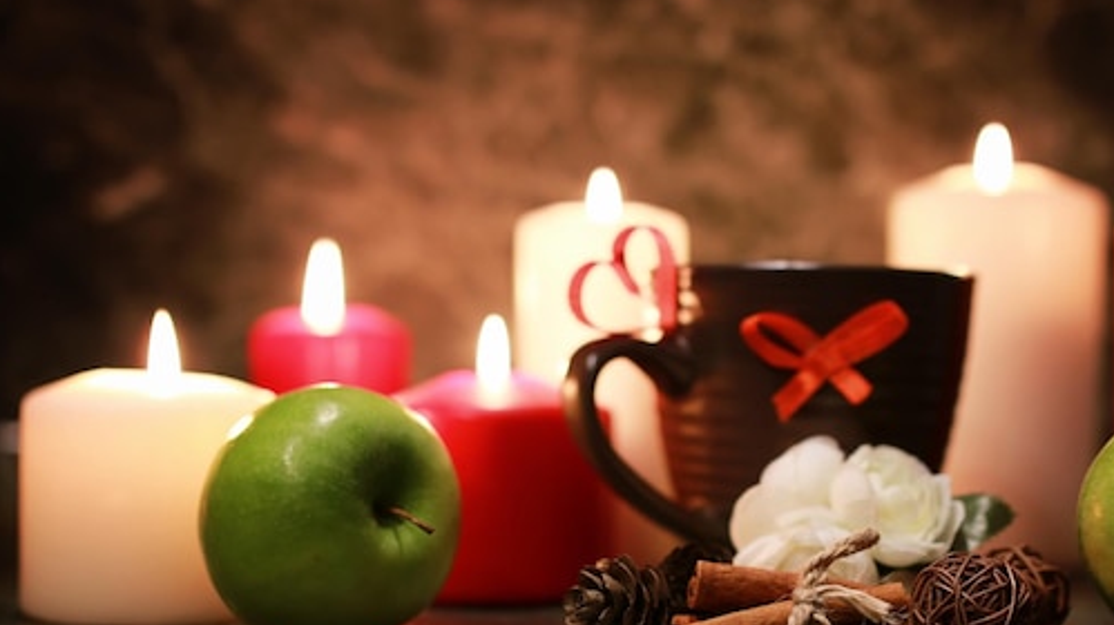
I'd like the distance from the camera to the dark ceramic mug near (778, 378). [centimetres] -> 84.0 cm
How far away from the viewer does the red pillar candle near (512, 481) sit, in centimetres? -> 88.0 cm
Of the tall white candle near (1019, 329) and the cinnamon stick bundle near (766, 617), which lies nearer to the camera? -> the cinnamon stick bundle
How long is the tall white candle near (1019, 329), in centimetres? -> 14.9 cm
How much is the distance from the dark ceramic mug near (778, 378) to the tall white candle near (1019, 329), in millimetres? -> 132 mm
